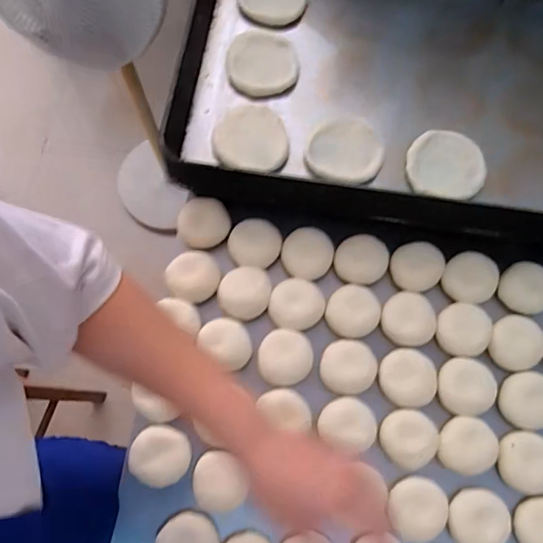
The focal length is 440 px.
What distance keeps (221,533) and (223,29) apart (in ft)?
2.239

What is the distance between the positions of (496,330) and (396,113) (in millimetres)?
318

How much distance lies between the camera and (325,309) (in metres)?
0.575

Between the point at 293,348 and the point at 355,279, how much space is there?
0.132 m

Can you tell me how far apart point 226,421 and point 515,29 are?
70.3 cm

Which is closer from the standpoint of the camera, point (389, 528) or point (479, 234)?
point (389, 528)

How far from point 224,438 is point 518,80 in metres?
0.639

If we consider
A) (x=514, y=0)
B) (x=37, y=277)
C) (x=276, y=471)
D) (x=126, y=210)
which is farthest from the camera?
(x=126, y=210)

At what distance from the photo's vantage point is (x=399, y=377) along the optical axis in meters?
0.538

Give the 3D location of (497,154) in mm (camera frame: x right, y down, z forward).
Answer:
(302, -152, 615)

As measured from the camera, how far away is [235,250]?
60.1cm

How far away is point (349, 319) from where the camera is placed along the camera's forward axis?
22.32 inches

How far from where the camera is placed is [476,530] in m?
0.471

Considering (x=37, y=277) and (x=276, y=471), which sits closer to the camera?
(x=37, y=277)

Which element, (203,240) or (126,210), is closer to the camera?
(203,240)

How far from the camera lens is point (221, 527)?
0.482m

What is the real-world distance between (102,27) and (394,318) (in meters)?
0.768

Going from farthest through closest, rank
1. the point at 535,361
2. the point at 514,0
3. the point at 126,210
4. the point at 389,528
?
the point at 126,210
the point at 514,0
the point at 535,361
the point at 389,528

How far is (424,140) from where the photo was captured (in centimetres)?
61.8

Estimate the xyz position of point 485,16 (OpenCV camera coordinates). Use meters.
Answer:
(0.317, -0.367, 0.709)

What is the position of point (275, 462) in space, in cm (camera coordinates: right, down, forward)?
(0.4, 16.1, 35.1)

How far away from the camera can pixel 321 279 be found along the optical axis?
604 millimetres

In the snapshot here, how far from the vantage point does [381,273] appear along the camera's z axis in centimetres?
60.3
